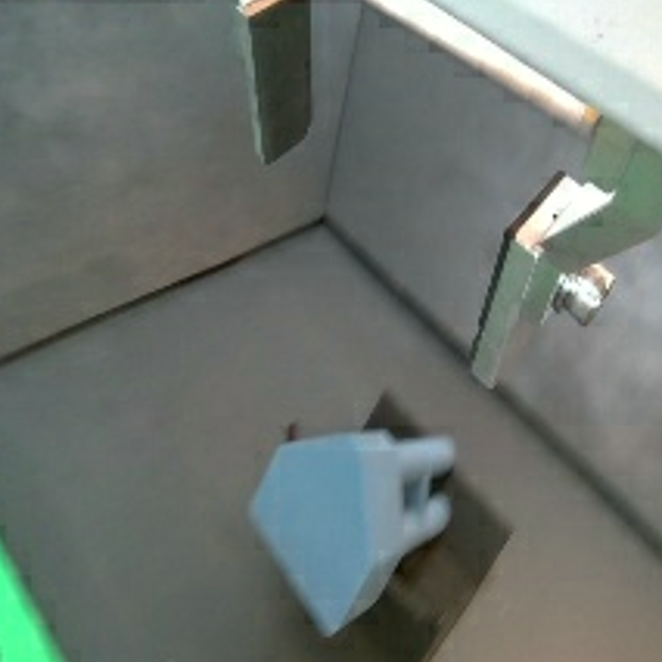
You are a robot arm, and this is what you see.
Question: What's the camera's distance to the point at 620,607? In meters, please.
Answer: Approximately 0.344 meters.

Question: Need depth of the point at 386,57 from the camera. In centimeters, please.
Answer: Approximately 57.5 centimeters.

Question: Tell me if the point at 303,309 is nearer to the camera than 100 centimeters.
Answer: Yep.

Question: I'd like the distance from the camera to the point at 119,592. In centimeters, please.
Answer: Approximately 30.1 centimeters.

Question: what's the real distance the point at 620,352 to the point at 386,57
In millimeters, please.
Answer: Approximately 357 millimeters.

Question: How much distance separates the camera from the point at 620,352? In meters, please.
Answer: Approximately 0.413 meters.

